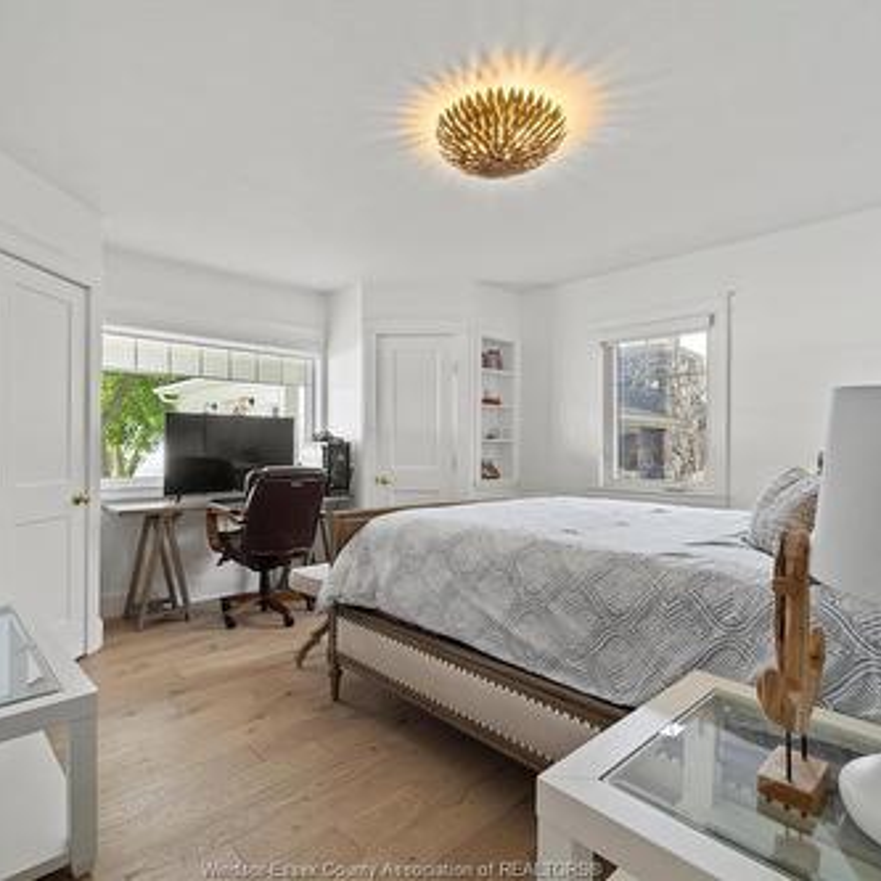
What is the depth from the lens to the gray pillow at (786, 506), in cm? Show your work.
Edge pixels: (813, 471), (757, 550)
True span across the line of sight ≈ 28.6 cm
Span in the image = √((813 − 757)² + (550 − 471)²) = 97 px
Focal length ≈ 560 px
Depth = focal length × true span / span in the image = 560 × 28.6 / 97 = 165.1 cm
